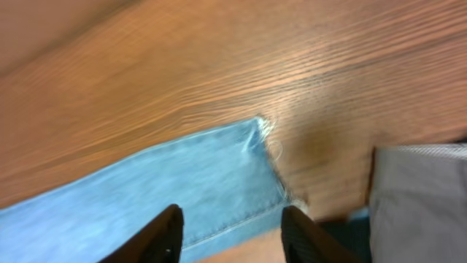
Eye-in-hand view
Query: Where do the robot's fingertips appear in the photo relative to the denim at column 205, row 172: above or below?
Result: below
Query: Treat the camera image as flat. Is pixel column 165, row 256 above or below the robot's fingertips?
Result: below
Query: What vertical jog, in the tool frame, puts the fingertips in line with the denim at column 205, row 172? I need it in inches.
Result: down by 3.7
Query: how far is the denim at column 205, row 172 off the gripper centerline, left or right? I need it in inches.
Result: left by 1.3
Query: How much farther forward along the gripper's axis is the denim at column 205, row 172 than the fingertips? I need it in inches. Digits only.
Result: 6.7
